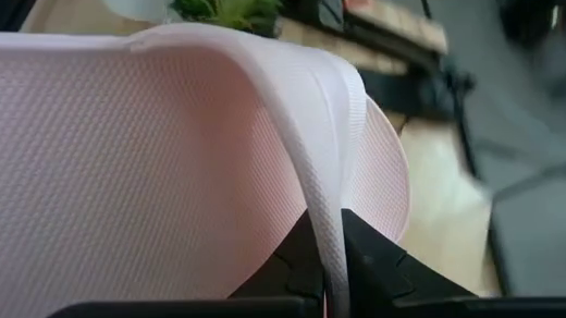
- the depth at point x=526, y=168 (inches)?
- 93.2 in
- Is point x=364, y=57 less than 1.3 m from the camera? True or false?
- true
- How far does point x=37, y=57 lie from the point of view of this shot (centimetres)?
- 11.6 cm
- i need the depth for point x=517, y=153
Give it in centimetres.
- 241.0 cm
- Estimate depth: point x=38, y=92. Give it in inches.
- 4.6 in
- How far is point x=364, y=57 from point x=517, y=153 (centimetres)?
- 228.7 cm
